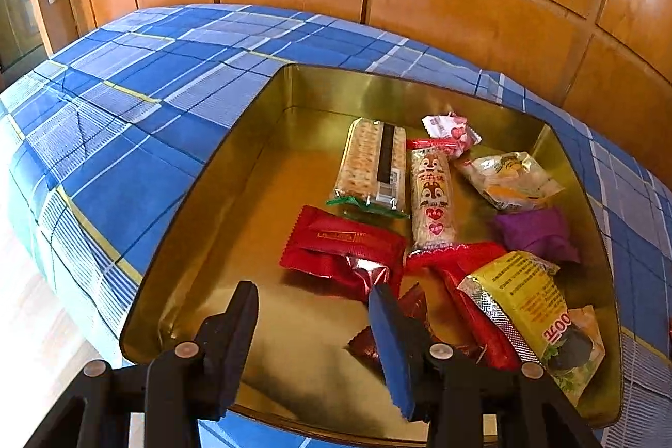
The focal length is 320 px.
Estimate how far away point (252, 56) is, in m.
0.41
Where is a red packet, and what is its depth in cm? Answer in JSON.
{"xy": [361, 256], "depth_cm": 18.4}
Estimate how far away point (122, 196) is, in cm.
23.7
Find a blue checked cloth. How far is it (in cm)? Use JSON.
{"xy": [95, 145], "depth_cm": 28.6}
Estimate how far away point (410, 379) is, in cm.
6.9
